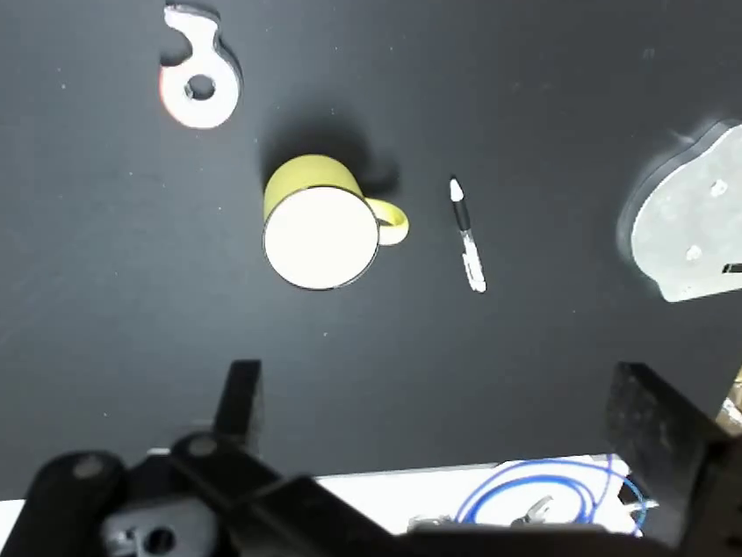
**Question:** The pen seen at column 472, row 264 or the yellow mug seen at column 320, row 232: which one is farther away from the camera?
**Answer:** pen

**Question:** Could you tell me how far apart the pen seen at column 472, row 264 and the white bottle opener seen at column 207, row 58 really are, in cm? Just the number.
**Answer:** 31.9

